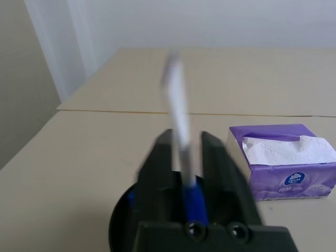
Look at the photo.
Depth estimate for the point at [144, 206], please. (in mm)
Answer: 75 mm
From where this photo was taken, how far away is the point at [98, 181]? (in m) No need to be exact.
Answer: 0.31 m
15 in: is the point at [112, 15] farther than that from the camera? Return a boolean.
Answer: true
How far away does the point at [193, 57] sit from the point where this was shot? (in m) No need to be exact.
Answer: 0.76 m
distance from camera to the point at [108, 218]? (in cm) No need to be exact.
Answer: 27 cm
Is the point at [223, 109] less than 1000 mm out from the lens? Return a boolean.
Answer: true
